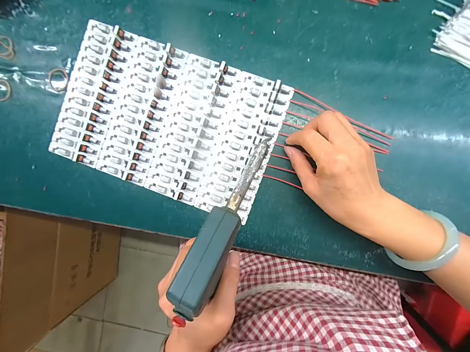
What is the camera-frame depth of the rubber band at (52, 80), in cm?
29.9
